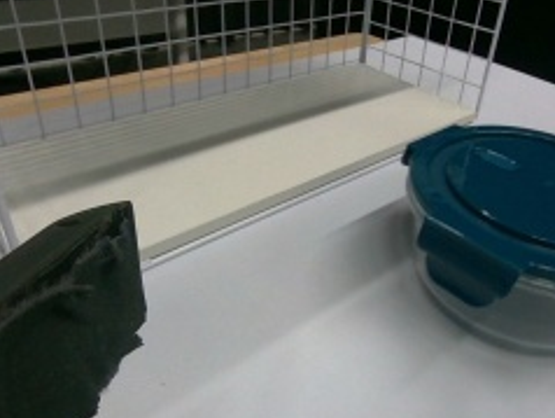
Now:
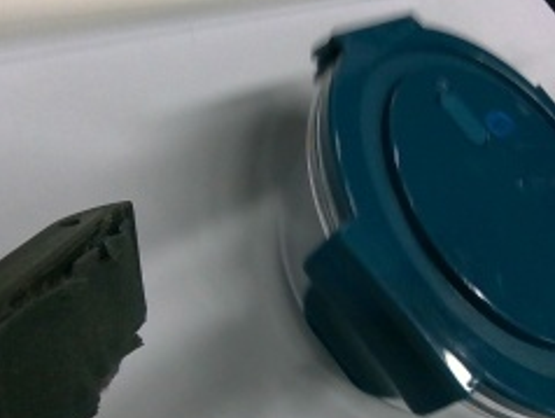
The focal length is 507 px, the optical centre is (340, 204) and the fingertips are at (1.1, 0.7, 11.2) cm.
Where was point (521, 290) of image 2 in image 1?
out of view
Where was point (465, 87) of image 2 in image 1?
[496, 147]
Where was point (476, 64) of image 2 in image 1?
[503, 135]
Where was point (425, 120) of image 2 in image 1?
[473, 168]
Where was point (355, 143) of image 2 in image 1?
[432, 189]
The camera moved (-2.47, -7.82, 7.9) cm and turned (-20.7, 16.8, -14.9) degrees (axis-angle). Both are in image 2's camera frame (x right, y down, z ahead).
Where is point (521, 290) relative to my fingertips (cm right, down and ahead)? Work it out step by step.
In image 1: out of view, so can't triangulate
Estimated depth ≈ 14.5 cm
Right of the camera = (x − centre x) × depth / focal length = (521 − 340) × 14.5 / 507 = 5.2 cm
Down from the camera = (y − centre y) × depth / focal length = (290 − 204) × 14.5 / 507 = 2.5 cm
Offset = (right, down, depth) − fingertips = (5.2, 2.5, 14.5) − (1.1, 0.7, 11.2) = (4.1, 1.8, 3.3) cm
Between the fingers? no
